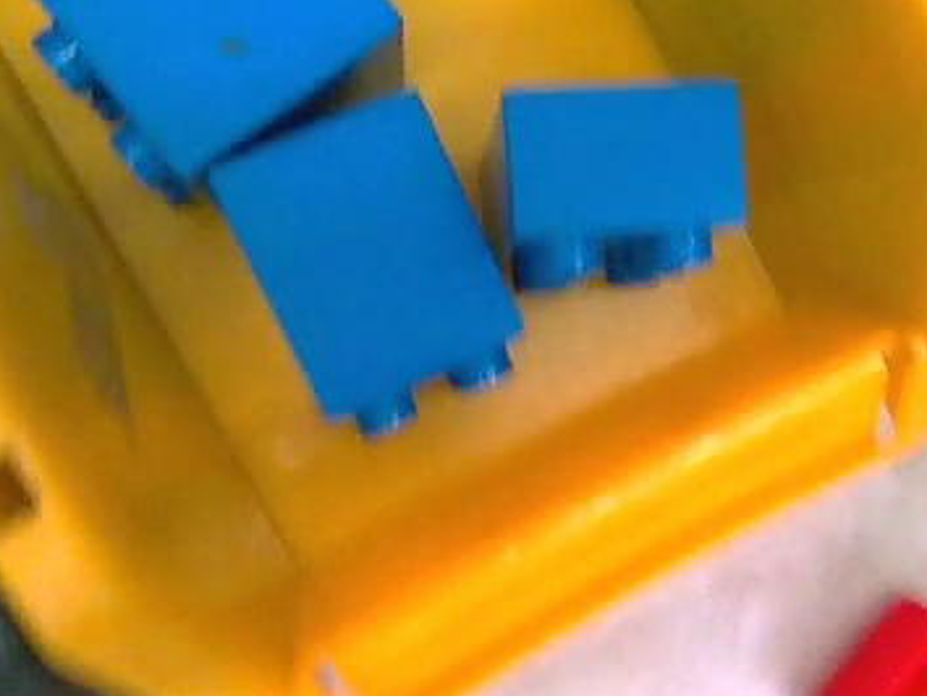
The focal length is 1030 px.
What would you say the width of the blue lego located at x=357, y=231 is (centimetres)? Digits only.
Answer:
3.1
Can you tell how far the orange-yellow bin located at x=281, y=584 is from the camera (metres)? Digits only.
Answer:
0.158
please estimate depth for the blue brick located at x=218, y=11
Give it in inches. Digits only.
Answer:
5.4
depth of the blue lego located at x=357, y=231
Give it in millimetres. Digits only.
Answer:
144
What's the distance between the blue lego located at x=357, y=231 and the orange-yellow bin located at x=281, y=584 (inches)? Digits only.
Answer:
2.2
